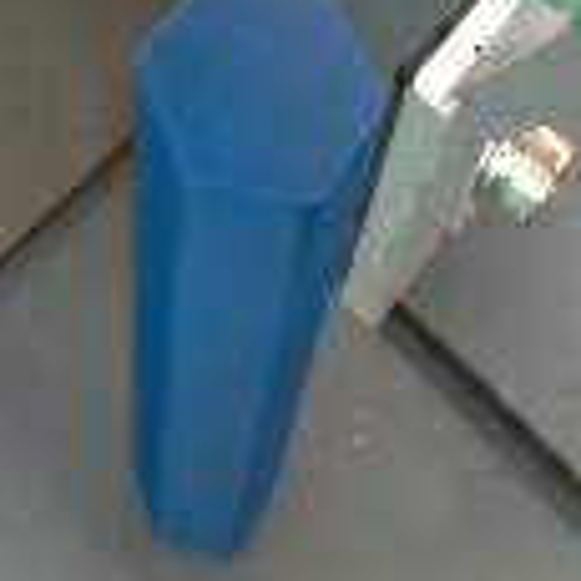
Along the camera's viewing axis, the point at (538, 239) is 11.8 in out.
The range from the camera to the point at (270, 553) is 10.9 in.
The distance from the camera to the point at (462, 260) comes out to 12.1 in.
The scene depth at the point at (477, 396) is 12.5 in.
The point at (376, 58) lies at roughly 12.6 in from the camera.
From where the picture was taken, the point at (553, 548) is about 11.7 in away.
